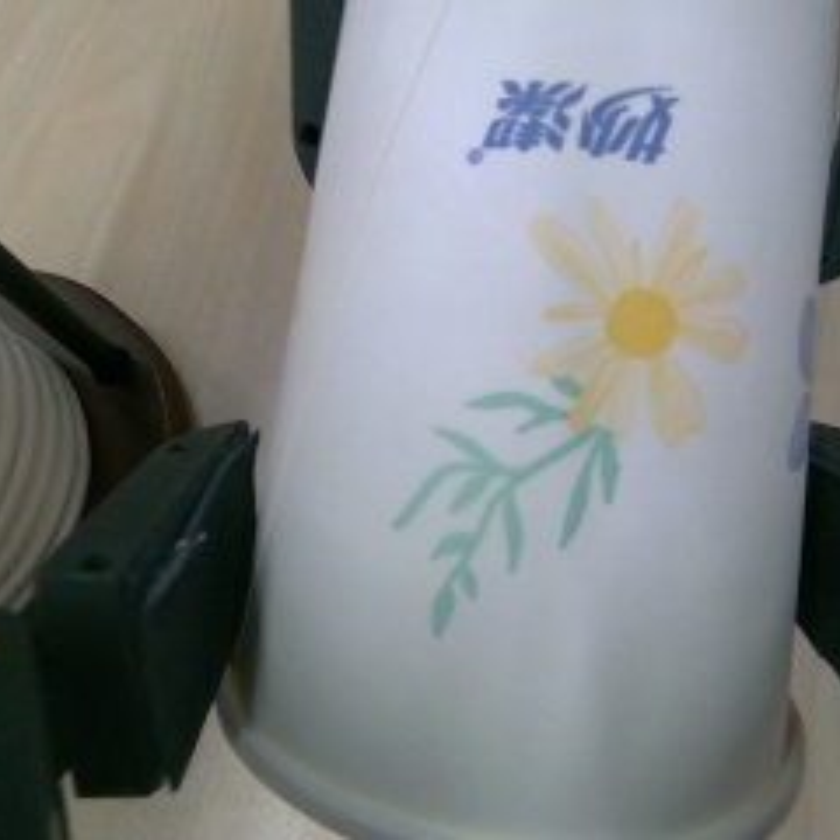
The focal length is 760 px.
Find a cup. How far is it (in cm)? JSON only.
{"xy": [509, 673], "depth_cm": 5.8}
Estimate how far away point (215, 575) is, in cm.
7.1
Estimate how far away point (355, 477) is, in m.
0.062
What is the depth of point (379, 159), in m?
0.062
